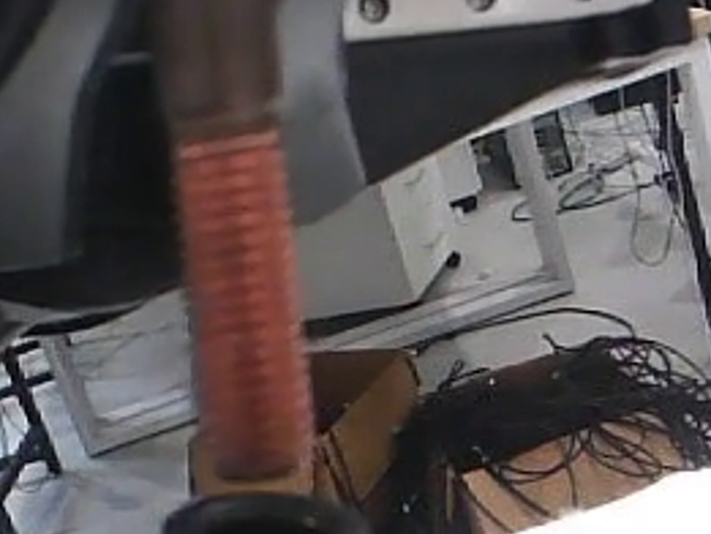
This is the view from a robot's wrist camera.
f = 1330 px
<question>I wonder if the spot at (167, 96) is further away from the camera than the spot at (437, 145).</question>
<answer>no</answer>
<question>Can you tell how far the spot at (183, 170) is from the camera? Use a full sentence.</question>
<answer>The distance from the camera to the spot at (183, 170) comes out to 4.1 inches.</answer>
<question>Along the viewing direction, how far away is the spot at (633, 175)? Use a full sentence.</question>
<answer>Looking through the camera, the spot at (633, 175) is about 136.1 inches away.</answer>
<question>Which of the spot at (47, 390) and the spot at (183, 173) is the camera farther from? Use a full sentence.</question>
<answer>Of the spot at (47, 390) and the spot at (183, 173), the more remote from the camera is the spot at (47, 390).</answer>
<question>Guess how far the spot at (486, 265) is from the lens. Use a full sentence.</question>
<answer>The z-distance from the camera to the spot at (486, 265) is 129.5 inches.</answer>
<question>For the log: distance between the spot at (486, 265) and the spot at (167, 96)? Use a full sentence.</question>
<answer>The segment joining the spot at (486, 265) and the spot at (167, 96) has a length of 126.1 inches.</answer>
